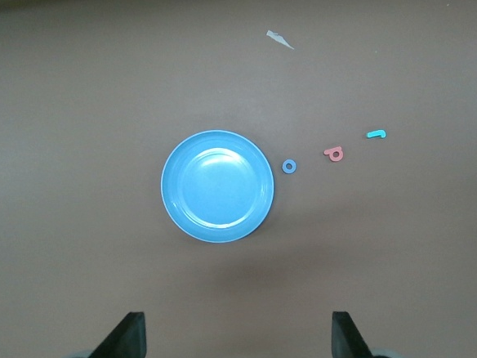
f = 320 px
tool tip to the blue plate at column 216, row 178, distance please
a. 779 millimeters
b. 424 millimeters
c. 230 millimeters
b
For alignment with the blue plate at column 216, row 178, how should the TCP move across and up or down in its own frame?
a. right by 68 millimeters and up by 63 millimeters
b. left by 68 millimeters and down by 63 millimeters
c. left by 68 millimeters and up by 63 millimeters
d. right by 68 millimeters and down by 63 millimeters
c
